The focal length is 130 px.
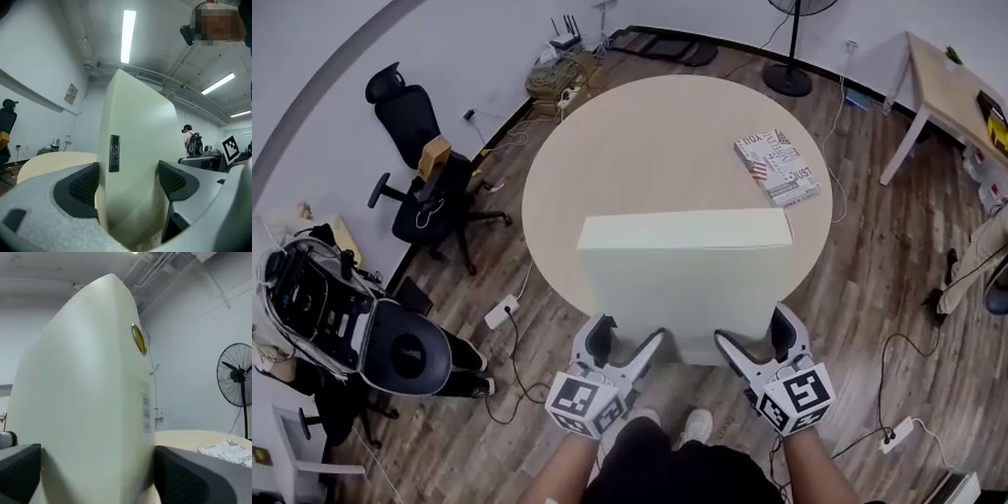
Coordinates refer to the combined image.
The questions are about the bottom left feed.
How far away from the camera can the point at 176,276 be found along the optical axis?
218.3cm

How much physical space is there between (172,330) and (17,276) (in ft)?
9.231

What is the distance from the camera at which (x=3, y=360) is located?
1373 millimetres

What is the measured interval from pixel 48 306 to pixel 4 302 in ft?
2.553

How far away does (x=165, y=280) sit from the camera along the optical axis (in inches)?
92.58

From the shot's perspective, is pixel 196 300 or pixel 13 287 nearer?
pixel 13 287

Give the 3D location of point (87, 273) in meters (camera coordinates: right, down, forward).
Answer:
(-0.574, -1.848, 1.925)

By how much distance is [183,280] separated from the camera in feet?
7.121

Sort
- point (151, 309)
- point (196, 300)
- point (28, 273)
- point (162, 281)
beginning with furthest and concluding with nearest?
point (151, 309) → point (162, 281) → point (196, 300) → point (28, 273)

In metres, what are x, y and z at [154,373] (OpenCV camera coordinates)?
(0.635, -0.088, 3.003)

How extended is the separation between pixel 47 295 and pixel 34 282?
13.89 inches

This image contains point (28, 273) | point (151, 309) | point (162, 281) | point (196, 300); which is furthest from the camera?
point (151, 309)

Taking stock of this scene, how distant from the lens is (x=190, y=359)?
232.9cm

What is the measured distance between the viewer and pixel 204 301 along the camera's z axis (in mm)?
1975

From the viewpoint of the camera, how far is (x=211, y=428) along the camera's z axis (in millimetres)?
2076

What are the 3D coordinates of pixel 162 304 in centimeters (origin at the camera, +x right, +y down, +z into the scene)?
(80.9, -151.3, 263.4)

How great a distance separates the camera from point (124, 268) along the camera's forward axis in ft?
6.704

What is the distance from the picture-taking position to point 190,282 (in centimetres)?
208.9

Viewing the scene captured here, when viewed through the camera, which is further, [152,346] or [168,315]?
[152,346]

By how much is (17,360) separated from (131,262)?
8.196ft

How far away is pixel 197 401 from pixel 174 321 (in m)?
1.512

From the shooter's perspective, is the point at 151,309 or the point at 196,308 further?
the point at 151,309

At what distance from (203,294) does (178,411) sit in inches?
83.25
